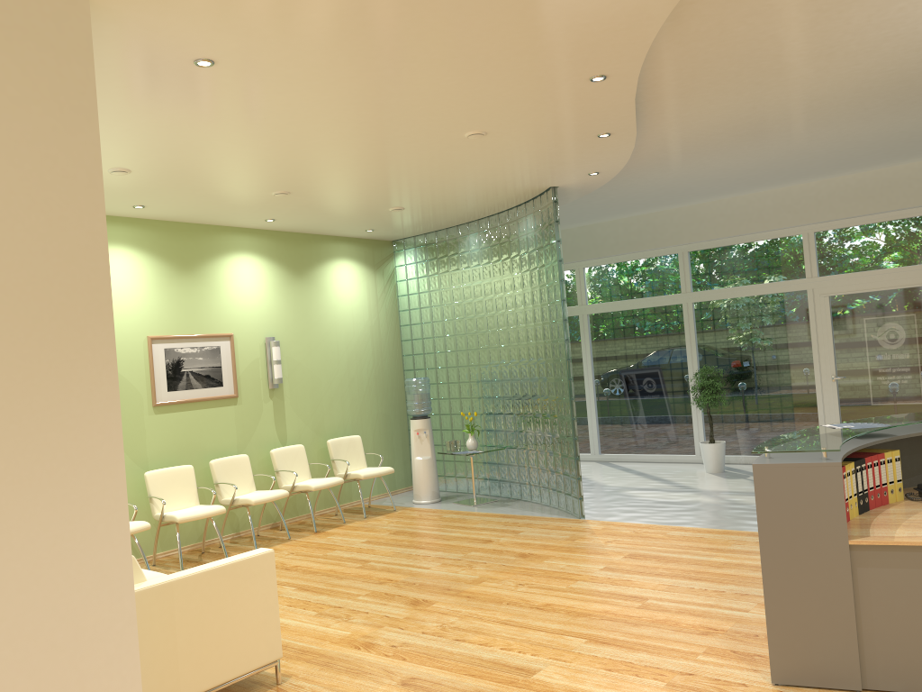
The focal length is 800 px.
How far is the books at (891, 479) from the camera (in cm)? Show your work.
Edge pixels: (884, 449), (889, 502)
Physical size ≈ 30.1 cm
Apparent size = √((889 − 884)² + (502 − 449)²) = 53 px
Depth = focal length × physical size ÷ apparent size = 800 × 30.1 ÷ 53 = 454.3 cm
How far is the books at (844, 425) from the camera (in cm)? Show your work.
Edge pixels: (823, 425), (864, 426)
Physical size ≈ 23.6 cm
Apparent size = √((864 − 823)² + (426 − 425)²) = 41 px
Depth = focal length × physical size ÷ apparent size = 800 × 23.6 ÷ 41 = 460.5 cm
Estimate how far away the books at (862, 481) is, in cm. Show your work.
Edge pixels: (856, 452), (869, 509)
Physical size ≈ 32.4 cm
Apparent size = √((869 − 856)² + (509 − 452)²) = 58 px
Depth = focal length × physical size ÷ apparent size = 800 × 32.4 ÷ 58 = 446.9 cm
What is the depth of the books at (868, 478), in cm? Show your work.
Edge pixels: (860, 452), (873, 508)
Physical size ≈ 32.5 cm
Apparent size = √((873 − 860)² + (508 − 452)²) = 57 px
Depth = focal length × physical size ÷ apparent size = 800 × 32.5 ÷ 57 = 456.1 cm
